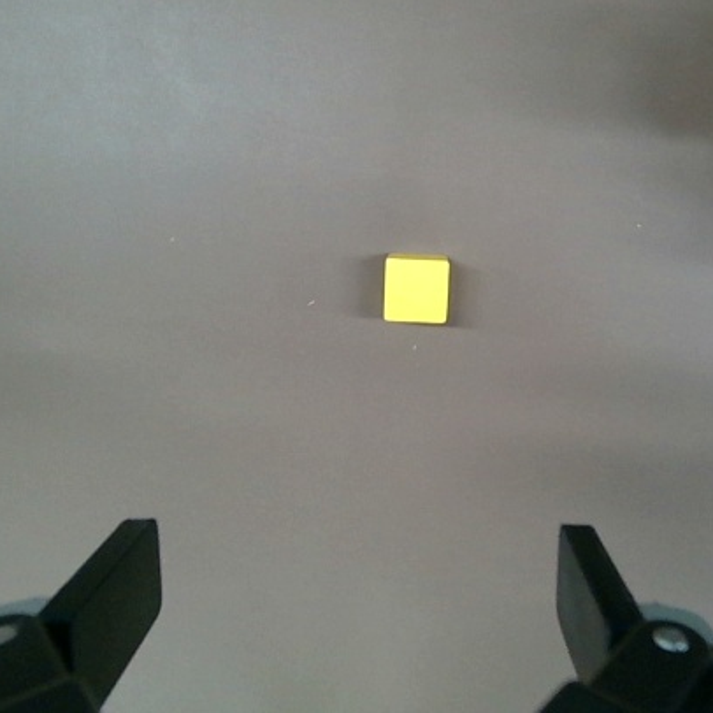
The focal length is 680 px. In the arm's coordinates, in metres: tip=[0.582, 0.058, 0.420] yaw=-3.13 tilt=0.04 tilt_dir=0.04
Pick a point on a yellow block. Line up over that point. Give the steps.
Yellow block: pixel (415, 299)
Where the gripper would land: (409, 314)
Offset right in the image ≈ 0.005 m
Offset up in the image ≈ 0.012 m
Image right, in the arm's axes = (cos(yaw), sin(yaw)) = (cos(-3.13), sin(-3.13)) = (-1.000, -0.012)
Image up, in the arm's axes = (-sin(yaw), cos(yaw)) = (0.012, -1.000)
Move = offset right × image right + offset up × image up = 0.005 × (-1.000, -0.012) + 0.012 × (0.012, -1.000) = (-0.005, -0.012) m
New position = tip + move = (0.582, 0.058) + (-0.005, -0.012) = (0.577, 0.046) m
Distance to move = √((-0.005)² + (-0.012)²) = 0.013 m
Already lined up (within 0.02 m)? 0.013 < 0.02, so yes
